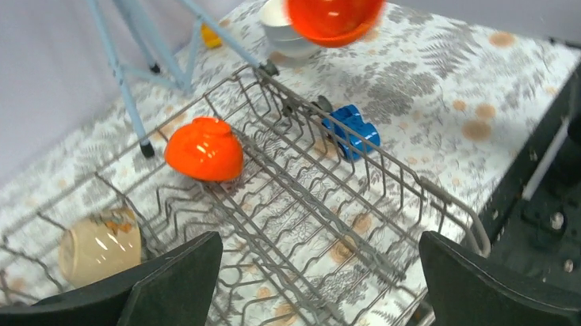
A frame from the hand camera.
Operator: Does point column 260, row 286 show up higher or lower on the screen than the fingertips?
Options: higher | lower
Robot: lower
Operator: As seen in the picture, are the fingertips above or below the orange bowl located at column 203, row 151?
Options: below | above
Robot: below
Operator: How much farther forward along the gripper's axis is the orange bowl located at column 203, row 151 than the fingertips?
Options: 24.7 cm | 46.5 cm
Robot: 24.7 cm
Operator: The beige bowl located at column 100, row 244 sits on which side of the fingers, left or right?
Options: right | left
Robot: left
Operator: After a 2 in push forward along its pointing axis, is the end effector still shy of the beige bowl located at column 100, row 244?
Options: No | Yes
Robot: Yes
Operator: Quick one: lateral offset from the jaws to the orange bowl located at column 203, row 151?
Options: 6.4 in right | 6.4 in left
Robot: 6.4 in left
